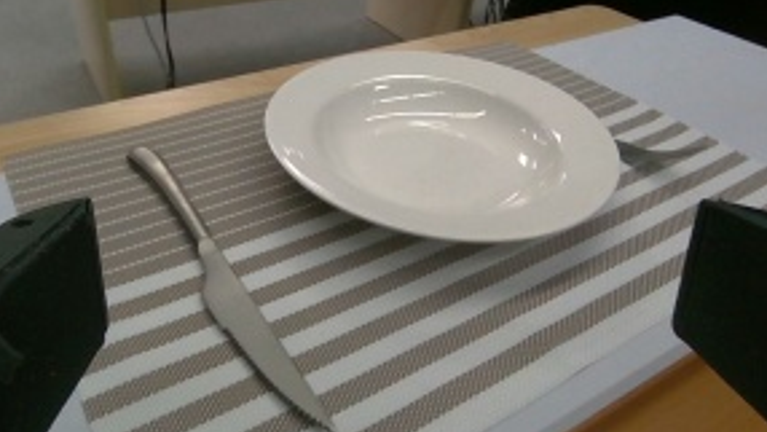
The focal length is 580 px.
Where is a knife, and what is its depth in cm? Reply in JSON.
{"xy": [229, 304], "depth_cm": 27.9}
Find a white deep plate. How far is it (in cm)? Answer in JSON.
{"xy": [438, 143], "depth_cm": 39.7}
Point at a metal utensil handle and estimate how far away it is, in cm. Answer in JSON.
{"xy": [143, 159], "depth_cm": 36.5}
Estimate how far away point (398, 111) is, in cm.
41.5
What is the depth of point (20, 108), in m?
1.813
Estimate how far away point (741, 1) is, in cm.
110.9
